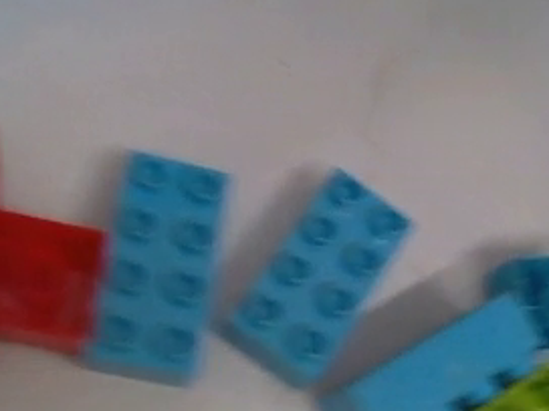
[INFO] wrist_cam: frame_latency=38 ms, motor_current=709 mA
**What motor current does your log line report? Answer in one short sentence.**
The log reports a motor current of 709 mA.

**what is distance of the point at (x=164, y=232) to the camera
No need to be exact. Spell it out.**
Two hundred thirty millimetres

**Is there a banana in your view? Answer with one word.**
No

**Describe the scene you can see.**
Several toy building bricks lie on a pale, plain surface. Most of them are blue, with a red one at the left edge and a bit of lime green in the bottom right corner. The picture is slightly blurry, and the upper part of the surface is empty.

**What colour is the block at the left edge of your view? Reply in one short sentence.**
The block at the left edge is red.

